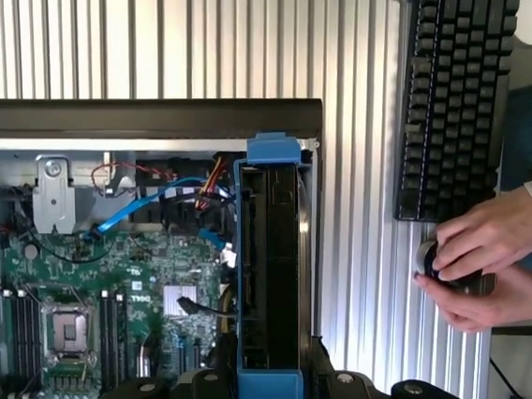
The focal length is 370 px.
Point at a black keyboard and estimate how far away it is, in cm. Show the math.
Position in the image: (465, 16)
Edges: (406, 95), (504, 102)
Size in pixels = √((504 − 406)² + (102 − 95)²) = 98 px
Real size ≈ 12.0 cm
Distance from the camera = focal length × real size ÷ size in pixels = 370 × 12.0 ÷ 98 = 45.3 cm
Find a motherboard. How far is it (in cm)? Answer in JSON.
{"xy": [95, 319], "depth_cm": 50.9}
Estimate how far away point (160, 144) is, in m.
0.34
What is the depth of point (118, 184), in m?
0.38
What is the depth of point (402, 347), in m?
0.52
